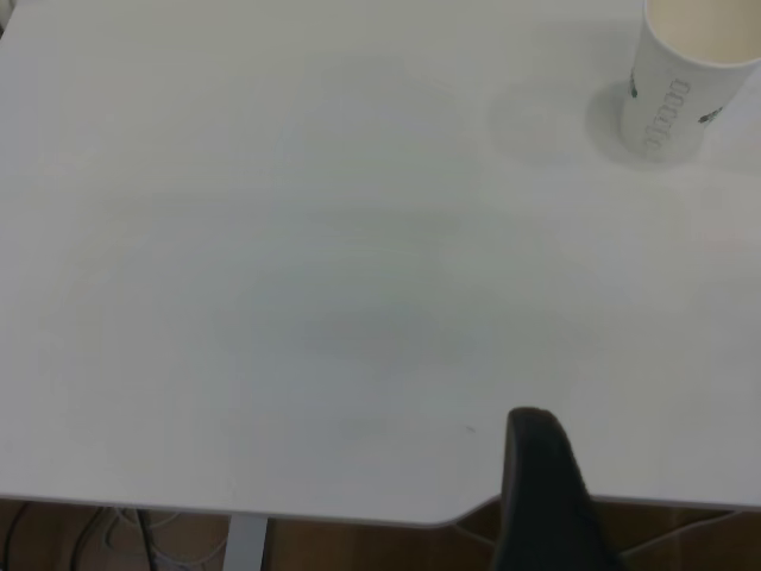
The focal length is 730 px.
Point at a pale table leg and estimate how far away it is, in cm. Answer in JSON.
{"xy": [246, 534], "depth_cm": 121.0}
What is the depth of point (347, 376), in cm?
48.0
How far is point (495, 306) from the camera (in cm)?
50.2
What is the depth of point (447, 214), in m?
0.536
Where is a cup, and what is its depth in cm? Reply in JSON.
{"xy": [661, 107], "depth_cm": 49.4}
